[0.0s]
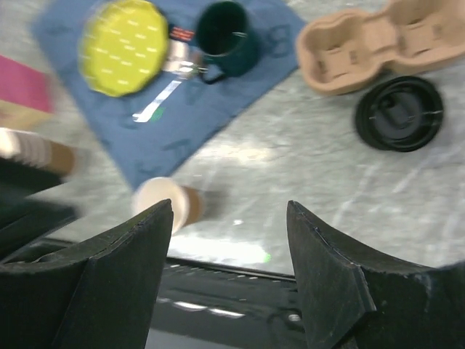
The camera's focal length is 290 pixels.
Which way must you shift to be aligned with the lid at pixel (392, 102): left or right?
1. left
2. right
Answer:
2
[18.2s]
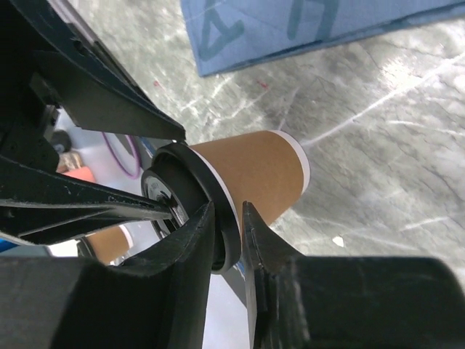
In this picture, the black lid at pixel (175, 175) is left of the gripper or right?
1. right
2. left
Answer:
2
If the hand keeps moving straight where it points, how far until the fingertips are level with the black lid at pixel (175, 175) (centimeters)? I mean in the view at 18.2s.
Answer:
1.9cm
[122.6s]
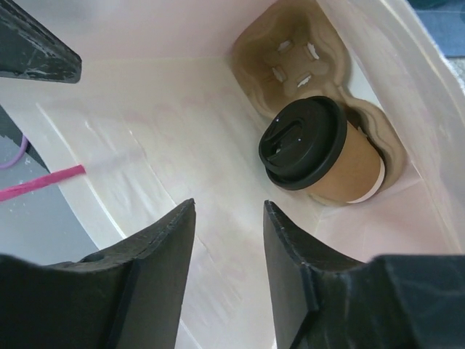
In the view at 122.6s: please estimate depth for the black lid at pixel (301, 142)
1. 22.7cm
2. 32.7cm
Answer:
1
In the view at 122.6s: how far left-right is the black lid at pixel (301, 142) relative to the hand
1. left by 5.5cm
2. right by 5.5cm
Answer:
2
